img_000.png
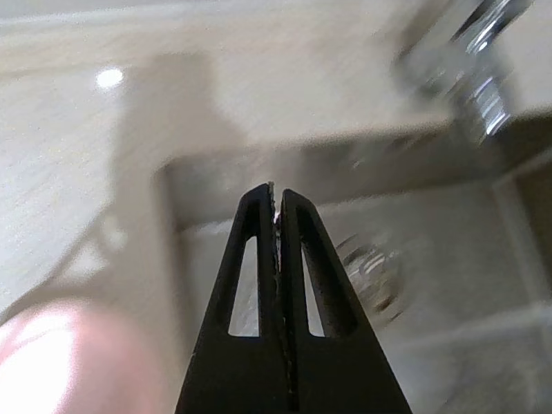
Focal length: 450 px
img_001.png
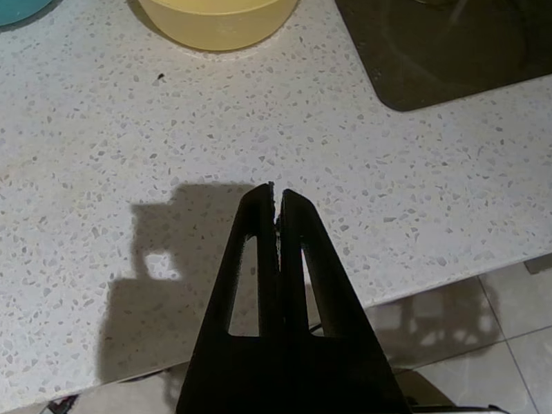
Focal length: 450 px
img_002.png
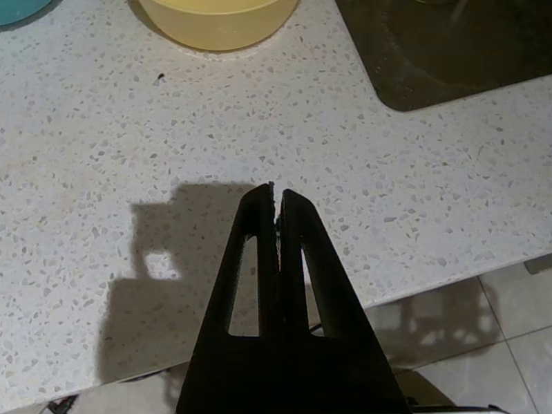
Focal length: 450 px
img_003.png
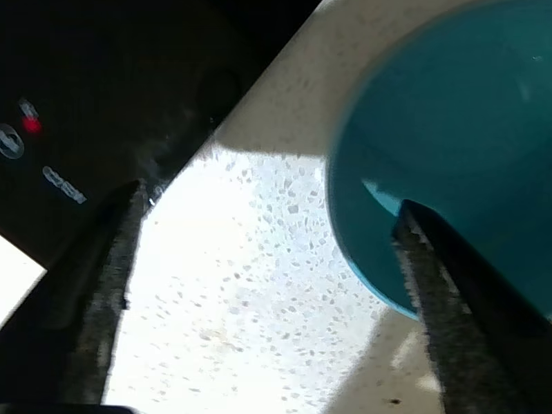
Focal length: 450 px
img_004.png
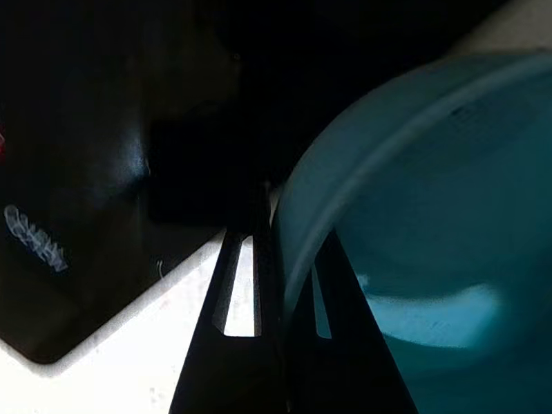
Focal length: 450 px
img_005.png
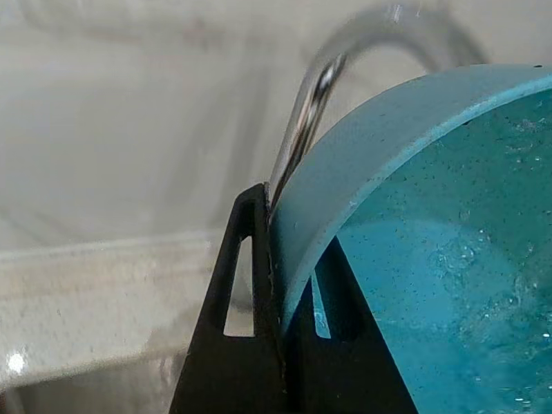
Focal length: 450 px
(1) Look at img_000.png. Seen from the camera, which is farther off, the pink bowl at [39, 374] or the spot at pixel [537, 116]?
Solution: The spot at pixel [537, 116].
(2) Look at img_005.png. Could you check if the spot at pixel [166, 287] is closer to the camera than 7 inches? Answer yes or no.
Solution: No.
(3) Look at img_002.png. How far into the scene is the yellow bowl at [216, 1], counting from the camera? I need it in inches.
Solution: 11.7 inches.
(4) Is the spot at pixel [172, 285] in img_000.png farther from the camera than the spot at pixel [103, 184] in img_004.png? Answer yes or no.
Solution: Yes.
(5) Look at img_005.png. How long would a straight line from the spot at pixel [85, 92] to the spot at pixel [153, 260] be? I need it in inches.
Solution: 7.5 inches.
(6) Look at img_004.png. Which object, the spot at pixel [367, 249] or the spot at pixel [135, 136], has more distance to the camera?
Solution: The spot at pixel [367, 249].
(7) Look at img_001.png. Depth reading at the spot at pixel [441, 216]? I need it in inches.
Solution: 10.2 inches.
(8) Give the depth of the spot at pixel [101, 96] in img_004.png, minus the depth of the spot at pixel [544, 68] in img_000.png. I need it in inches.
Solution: -14.7 inches.
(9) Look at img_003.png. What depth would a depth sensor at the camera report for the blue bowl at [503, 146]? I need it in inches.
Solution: 7.9 inches.
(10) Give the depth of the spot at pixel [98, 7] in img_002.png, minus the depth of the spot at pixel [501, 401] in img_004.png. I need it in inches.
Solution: 5.3 inches.
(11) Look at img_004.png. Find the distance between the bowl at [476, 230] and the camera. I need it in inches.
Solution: 6.0 inches.
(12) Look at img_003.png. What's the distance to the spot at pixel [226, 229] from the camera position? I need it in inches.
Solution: 8.8 inches.
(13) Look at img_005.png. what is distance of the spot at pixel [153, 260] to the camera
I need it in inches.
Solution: 18.7 inches.
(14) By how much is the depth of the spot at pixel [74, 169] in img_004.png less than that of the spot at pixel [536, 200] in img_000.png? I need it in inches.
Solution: 20.1 inches.
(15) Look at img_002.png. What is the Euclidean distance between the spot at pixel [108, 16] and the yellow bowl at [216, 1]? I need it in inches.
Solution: 2.8 inches.
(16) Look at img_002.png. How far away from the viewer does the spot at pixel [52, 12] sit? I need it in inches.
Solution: 11.2 inches.
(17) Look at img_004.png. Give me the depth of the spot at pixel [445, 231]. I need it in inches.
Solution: 5.9 inches.
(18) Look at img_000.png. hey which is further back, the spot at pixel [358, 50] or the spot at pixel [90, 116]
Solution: The spot at pixel [358, 50].
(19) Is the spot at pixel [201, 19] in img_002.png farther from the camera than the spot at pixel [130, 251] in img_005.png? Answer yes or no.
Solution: No.
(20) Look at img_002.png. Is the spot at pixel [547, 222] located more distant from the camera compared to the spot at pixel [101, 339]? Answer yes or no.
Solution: Yes.
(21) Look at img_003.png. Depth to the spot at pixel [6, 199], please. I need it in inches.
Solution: 8.1 inches.
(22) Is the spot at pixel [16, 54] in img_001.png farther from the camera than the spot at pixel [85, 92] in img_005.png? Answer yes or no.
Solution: No.
